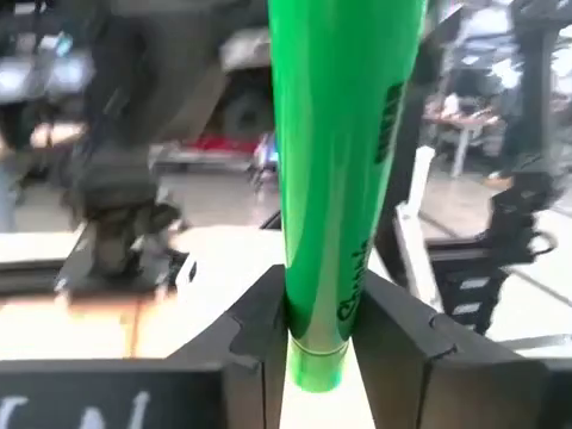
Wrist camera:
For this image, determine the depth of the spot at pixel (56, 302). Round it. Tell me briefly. The depth of the spot at pixel (56, 302) is 44 centimetres.
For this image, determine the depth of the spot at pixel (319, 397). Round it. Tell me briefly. The depth of the spot at pixel (319, 397) is 33 centimetres.
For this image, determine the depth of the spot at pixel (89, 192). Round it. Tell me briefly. The depth of the spot at pixel (89, 192) is 40 centimetres.
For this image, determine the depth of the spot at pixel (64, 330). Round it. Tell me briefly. The depth of the spot at pixel (64, 330) is 39 centimetres.
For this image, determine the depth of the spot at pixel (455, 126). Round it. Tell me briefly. The depth of the spot at pixel (455, 126) is 439 centimetres.
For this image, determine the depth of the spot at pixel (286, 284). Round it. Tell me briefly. The depth of the spot at pixel (286, 284) is 8 centimetres.
